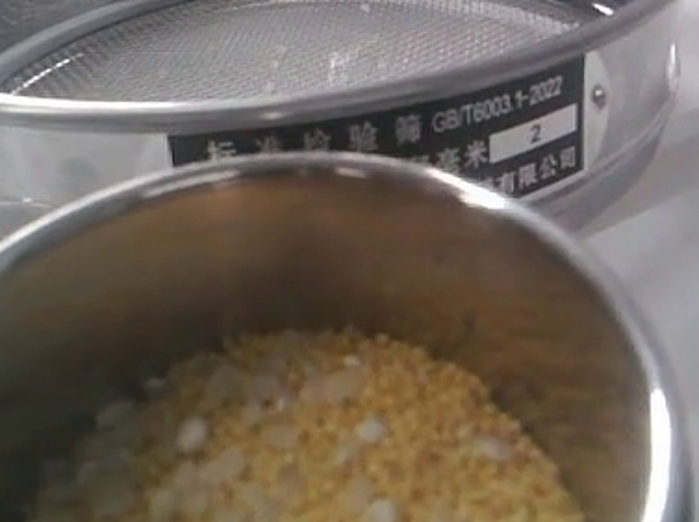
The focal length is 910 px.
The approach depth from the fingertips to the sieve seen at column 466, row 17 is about 20.6 cm.
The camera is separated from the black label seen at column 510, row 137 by 16.3 cm.
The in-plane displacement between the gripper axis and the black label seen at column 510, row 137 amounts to 2.7 cm right and 1.5 cm up.
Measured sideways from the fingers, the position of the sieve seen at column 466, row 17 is 3.7 cm right.
